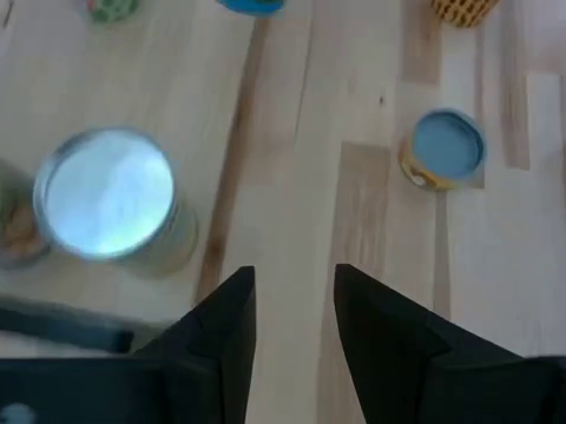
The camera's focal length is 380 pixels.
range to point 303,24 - 15.4 inches
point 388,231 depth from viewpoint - 13.3 inches
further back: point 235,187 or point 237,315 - Point 235,187
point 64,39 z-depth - 12.3 inches
